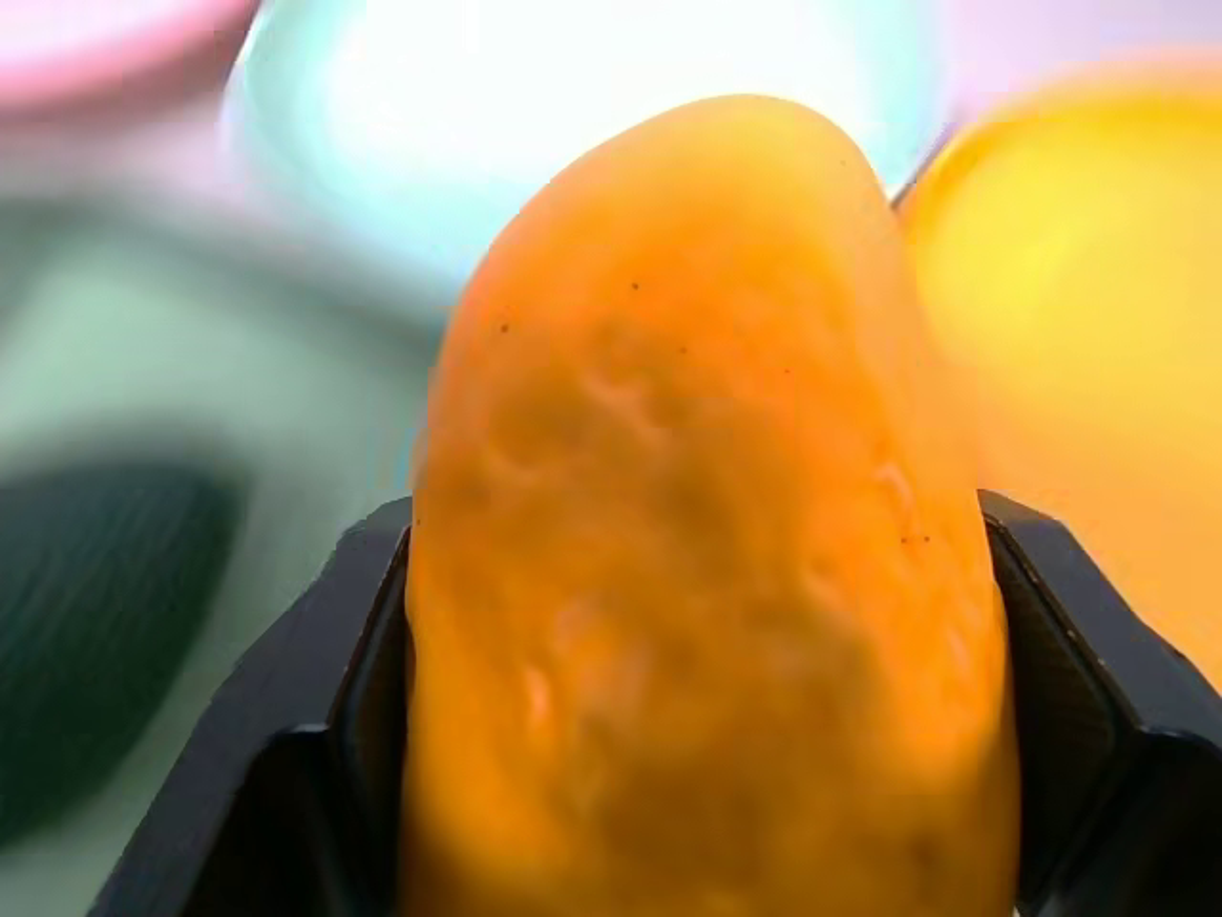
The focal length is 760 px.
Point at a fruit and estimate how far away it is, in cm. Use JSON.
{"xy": [705, 516], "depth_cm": 5.8}
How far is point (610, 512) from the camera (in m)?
0.060
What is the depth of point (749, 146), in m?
0.074
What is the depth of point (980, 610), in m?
0.066
